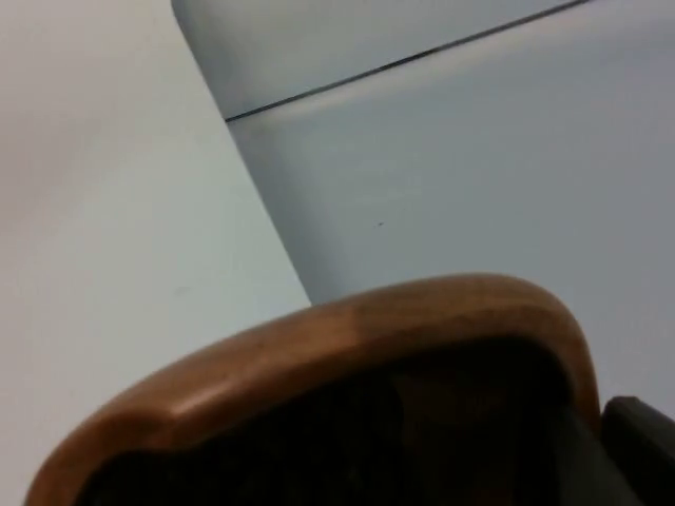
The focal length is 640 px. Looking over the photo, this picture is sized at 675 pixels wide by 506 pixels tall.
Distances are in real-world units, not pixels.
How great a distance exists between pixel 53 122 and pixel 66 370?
145 mm

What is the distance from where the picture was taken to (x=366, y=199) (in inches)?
19.34

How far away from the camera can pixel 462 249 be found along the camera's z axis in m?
0.471

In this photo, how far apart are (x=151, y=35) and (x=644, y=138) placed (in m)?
0.327

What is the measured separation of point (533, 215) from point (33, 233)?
310mm

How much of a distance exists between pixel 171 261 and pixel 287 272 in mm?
119

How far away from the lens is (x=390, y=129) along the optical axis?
1.465 ft

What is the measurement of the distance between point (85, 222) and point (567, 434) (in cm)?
34.9

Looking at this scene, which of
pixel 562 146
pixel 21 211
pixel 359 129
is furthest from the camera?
pixel 359 129

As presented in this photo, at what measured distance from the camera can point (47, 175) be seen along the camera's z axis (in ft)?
1.227

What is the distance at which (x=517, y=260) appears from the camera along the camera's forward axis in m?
0.454

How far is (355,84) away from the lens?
1.449 feet

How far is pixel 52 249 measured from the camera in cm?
37.2

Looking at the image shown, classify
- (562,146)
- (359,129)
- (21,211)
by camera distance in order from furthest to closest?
(359,129)
(562,146)
(21,211)

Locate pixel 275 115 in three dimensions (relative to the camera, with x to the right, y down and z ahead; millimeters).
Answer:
(-46, -119, 490)

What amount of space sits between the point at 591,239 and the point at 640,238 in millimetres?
30

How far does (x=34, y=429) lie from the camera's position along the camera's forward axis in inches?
13.98

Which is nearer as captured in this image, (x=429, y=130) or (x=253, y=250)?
(x=429, y=130)

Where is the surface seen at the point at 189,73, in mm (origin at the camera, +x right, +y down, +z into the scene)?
(-105, -142, 464)

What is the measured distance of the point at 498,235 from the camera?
0.450 meters

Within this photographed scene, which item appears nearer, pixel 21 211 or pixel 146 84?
pixel 21 211

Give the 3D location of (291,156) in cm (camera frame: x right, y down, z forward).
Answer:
(-3.5, -9.1, 50.6)

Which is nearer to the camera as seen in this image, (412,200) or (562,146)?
(562,146)
